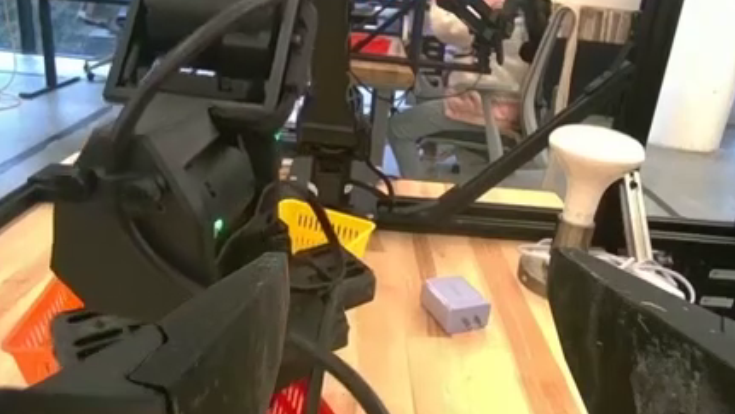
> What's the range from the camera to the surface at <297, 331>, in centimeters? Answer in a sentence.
From where the picture was taken, the surface at <297, 331> is about 26.3cm away.
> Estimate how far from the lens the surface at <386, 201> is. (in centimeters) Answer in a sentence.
Along the camera's viewing axis, the surface at <386, 201> is 72.4cm out.
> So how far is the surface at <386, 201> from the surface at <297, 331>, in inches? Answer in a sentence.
In the real scene, the surface at <386, 201> and the surface at <297, 331> are separated by 18.5in, point to point.
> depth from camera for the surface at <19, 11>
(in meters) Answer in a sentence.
From the lens, the surface at <19, 11> is about 3.848m away.
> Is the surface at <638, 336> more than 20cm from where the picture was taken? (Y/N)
N
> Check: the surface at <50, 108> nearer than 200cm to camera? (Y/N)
N
